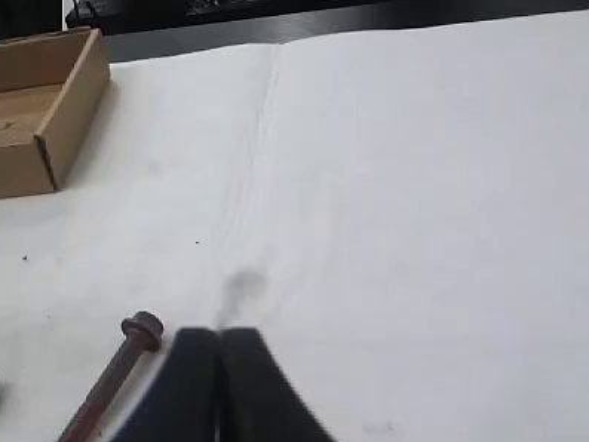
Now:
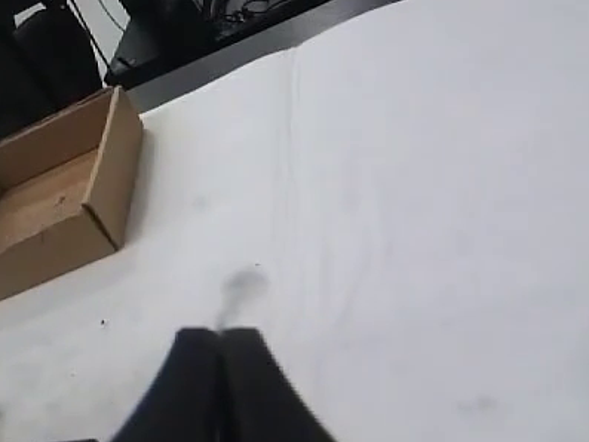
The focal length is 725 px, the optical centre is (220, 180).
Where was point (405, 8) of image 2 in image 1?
[393, 38]
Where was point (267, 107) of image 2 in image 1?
[240, 93]
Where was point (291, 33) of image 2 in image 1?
[276, 29]
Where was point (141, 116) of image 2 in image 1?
[111, 66]
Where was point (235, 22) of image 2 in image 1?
[208, 3]
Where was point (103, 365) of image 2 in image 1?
[16, 300]
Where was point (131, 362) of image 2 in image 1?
[46, 305]
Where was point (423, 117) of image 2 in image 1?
[390, 146]
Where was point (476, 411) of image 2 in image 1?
[380, 434]
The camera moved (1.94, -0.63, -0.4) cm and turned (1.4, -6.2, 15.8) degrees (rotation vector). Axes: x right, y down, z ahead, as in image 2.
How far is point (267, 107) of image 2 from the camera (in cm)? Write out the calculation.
Same point in image 1: (240, 93)
Lens distortion: small
Without the rotation = (240, 93) rotated by (-1.4, 6.2, -15.8) degrees = (296, 97)
Parallax in x = 296 - 267 = 29 px
Pixels from centre = 296 - 220 = 76 px
Depth = (focal length * move right - pixels from centre * move ahead) / parallax = (725 * 1.94 - 76 * (-0.4)) / 29 = (1406.5 - (-30.4)) / 29 = 1436.9 / 29 = 49.5 cm
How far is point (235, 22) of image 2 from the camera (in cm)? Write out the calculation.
Same point in image 1: (208, 3)
Lens distortion: small
Without the rotation = (208, 3) rotated by (-1.4, 6.2, -15.8) degrees = (240, 21)
Parallax in x = 240 - 235 = 5 px, too small to triangulate
Depth by eye ~ 244.0 cm
